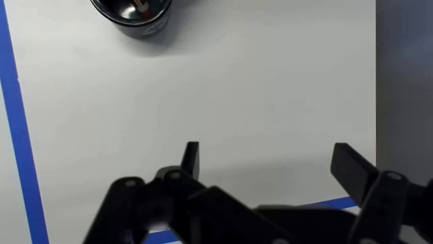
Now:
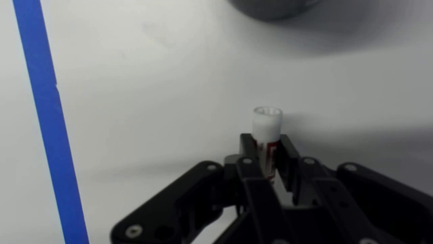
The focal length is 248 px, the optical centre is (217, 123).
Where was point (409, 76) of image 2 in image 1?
[207, 82]
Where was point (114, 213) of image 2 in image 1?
[56, 156]
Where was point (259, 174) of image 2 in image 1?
on the gripper
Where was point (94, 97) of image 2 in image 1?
[45, 88]
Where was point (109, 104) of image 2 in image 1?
[54, 92]
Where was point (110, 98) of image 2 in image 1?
[55, 89]
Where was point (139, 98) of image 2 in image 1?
[73, 89]
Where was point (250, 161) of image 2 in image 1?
on the gripper
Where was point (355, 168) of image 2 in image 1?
on the gripper
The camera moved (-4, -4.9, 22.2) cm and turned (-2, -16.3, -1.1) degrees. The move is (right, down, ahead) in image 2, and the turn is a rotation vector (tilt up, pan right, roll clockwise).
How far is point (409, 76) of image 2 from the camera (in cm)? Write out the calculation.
Match in image 1: (207, 82)
Lens distortion: small
Without the rotation = (207, 82) rotated by (2, 16.3, 1.1) degrees = (280, 72)
Parallax in x = 280 − 409 = -129 px
Pixels from centre = 280 − 217 = 63 px
Depth = (focal length × move right − pixels from centre × move ahead) ÷ parallax = (248 × (-4) − 63 × 22.2) ÷ (-129) = (-992 − 1398.6) ÷ (-129) = -2390.6 ÷ (-129) = 18.5 cm
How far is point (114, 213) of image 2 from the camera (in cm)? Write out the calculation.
Match in image 1: (56, 156)
Lens distortion: small
Without the rotation = (56, 156) rotated by (2, 16.3, 1.1) degrees = (143, 142)
Parallax in y = 142 − 213 = -71 px
Pixels from centre = 142 − 123 = 19 px
Depth = (focal length × move down − pixels from centre × move ahead) ÷ parallax = (248 × (-4.9) − 19 × 22.2) ÷ (-71) = (-1215.2 − 421.8) ÷ (-71) = -1637 ÷ (-71) = 23.1 cm
